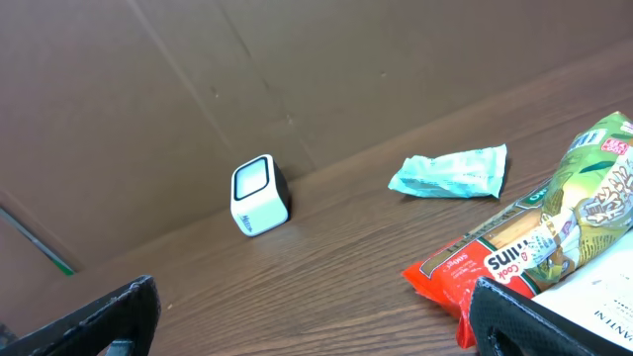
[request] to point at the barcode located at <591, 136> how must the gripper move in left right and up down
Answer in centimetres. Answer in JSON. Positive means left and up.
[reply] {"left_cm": -20.3, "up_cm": 0.1}
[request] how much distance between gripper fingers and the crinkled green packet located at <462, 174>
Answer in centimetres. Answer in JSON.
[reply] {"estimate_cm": 33.8}
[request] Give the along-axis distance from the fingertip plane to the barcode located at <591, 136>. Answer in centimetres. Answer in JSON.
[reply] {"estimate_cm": 15.4}
